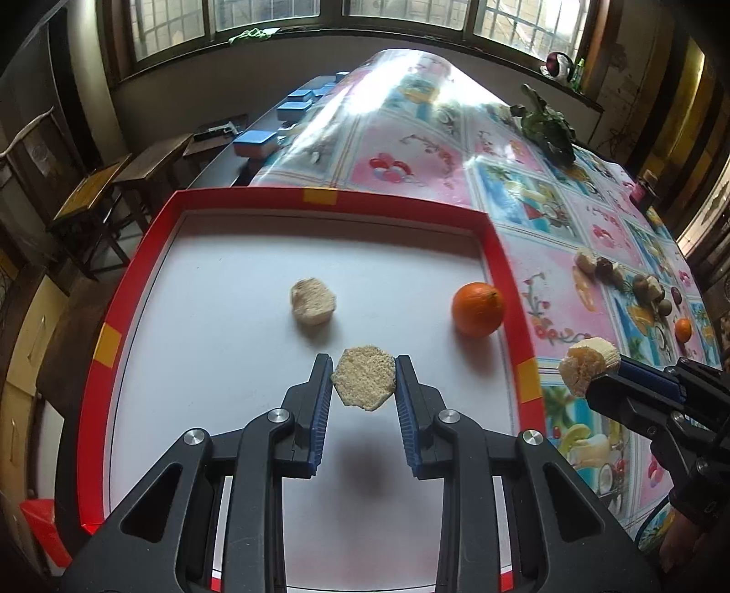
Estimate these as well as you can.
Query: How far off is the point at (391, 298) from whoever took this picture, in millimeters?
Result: 184 millimeters
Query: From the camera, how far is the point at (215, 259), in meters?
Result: 0.187 meters
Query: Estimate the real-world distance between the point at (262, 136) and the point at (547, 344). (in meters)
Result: 0.331 meters
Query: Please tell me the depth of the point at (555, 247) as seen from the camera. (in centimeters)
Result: 24.2 centimeters
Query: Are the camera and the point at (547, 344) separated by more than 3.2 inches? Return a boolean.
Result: true
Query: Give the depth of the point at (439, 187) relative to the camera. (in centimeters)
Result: 27.7 centimeters
